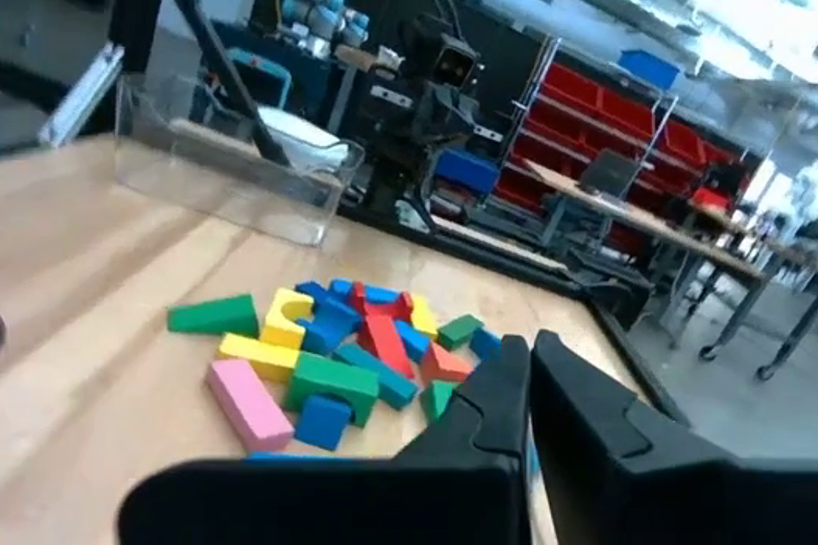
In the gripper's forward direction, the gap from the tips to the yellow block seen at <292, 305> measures 28.0 centimetres.
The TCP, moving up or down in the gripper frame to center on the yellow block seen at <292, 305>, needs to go 11.8 centimetres down.
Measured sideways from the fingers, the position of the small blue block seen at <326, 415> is 11.1 centimetres left.
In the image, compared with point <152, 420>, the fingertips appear higher.
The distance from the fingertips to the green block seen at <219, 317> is 34.1 centimetres.
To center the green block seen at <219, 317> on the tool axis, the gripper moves 20.9 centimetres left and 11.2 centimetres down.
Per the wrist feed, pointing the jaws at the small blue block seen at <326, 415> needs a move down.
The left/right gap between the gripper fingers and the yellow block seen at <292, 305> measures 16.7 centimetres left.
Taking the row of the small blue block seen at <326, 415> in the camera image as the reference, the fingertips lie above it.
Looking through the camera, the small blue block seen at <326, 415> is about 32.4 centimetres away.
